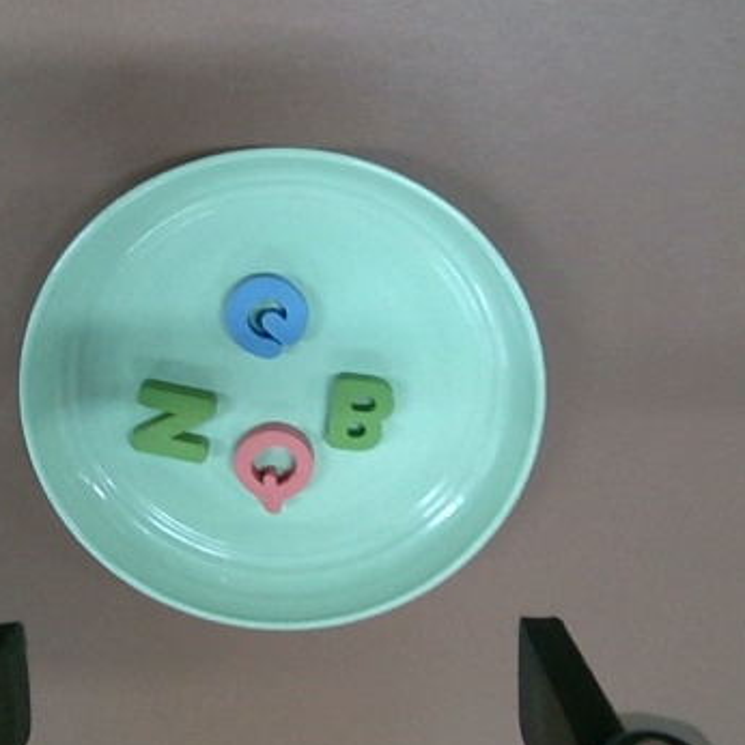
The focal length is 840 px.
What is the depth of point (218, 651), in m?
0.379
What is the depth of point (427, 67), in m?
0.299
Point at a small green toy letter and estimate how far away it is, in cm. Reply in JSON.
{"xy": [162, 436], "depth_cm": 33.2}
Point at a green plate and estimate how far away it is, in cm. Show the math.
Pixel: (416, 306)
Edge pixels: (20, 388), (543, 388)
Size in the image = 543 − 20 = 523 px
Actual size ≈ 19.5 cm
Depth = focal length × actual size / size in the image = 840 × 19.5 / 523 = 31.3 cm
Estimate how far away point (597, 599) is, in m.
0.373
